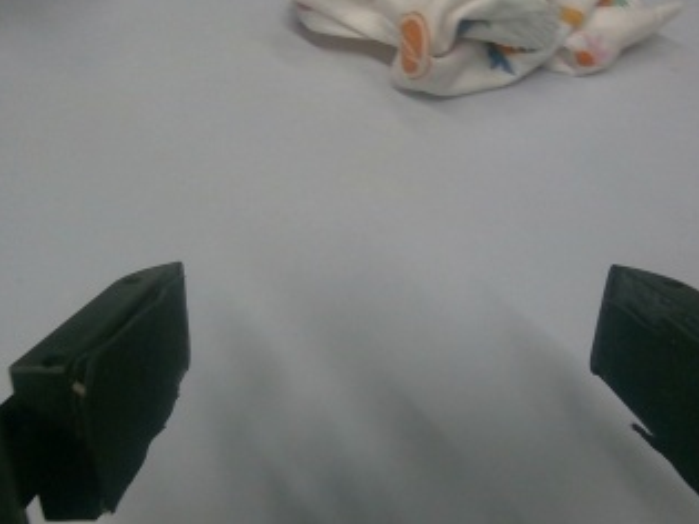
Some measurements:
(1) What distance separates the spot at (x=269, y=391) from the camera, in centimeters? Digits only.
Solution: 13.6
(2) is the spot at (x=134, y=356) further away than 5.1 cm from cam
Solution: Yes
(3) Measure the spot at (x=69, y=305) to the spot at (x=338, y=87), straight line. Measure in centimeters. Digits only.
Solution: 14.9
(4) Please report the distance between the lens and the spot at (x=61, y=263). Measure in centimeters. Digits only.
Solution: 16.1
